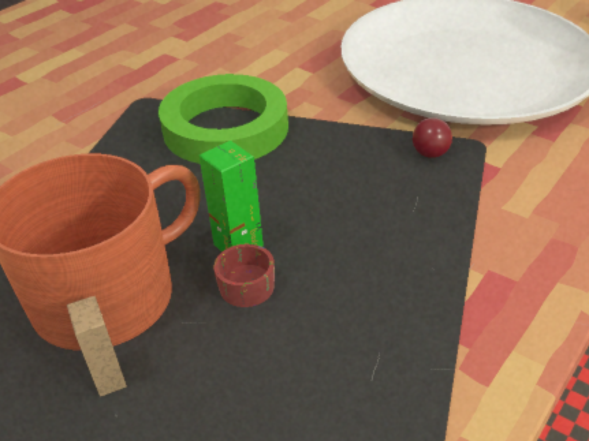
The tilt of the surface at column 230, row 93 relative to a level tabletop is 90 degrees.
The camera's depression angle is 41 degrees.
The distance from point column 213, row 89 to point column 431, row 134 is 21 centimetres.
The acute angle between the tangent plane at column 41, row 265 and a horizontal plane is 90 degrees.
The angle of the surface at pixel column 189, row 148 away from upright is 0 degrees.
